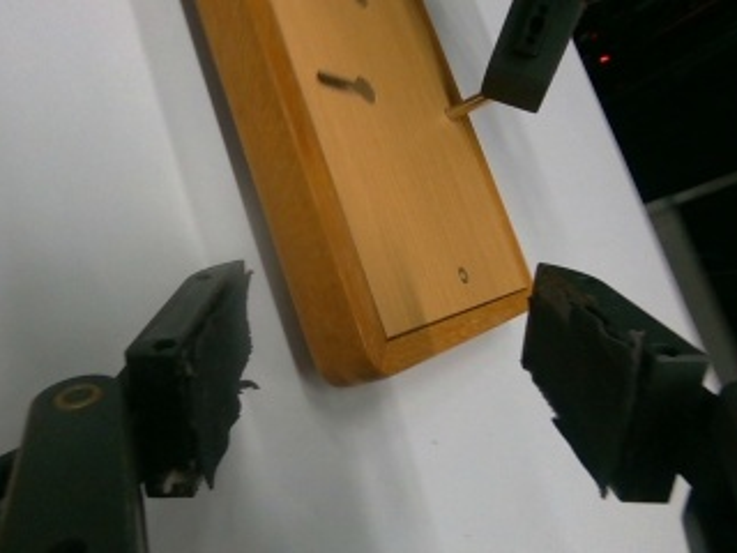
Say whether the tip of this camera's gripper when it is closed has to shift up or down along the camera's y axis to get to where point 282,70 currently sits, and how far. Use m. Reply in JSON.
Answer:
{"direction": "up", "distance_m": 0.062}

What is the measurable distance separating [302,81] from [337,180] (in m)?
0.03

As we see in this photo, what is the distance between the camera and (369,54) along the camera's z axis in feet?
0.60

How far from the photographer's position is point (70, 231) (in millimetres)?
111

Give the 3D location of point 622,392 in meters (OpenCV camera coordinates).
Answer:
(0.036, 0.016, 0.072)

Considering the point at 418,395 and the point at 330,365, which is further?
the point at 418,395

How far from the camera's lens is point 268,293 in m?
0.14

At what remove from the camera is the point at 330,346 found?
129 millimetres

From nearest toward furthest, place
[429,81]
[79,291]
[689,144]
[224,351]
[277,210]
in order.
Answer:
[224,351] → [79,291] → [277,210] → [429,81] → [689,144]

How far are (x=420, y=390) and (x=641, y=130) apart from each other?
1.72 m

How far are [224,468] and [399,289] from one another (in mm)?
70

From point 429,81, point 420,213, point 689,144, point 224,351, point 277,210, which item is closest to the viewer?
point 224,351

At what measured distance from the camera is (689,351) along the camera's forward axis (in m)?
0.07

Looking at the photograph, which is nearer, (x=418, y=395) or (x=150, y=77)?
(x=150, y=77)

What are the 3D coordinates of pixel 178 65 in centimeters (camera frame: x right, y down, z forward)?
(-5.8, -6.4, 14.8)

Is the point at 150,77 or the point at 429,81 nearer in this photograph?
the point at 150,77

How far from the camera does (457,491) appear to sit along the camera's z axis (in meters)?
0.17

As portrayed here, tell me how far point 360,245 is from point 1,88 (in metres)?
0.10

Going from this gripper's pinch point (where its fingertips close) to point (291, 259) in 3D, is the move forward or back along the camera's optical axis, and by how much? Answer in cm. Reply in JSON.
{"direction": "forward", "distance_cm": 1.9}

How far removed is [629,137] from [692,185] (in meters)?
0.23

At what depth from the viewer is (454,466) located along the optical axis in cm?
17.7

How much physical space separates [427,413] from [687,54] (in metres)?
1.61

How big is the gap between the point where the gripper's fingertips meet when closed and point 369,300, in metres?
0.02

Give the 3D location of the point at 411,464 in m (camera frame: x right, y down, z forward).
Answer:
(0.014, 0.061, 0.163)

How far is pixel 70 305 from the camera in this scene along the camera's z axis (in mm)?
107

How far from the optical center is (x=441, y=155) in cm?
19.5

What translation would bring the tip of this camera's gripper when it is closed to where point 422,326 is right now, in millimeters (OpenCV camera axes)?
(15, 9, 42)
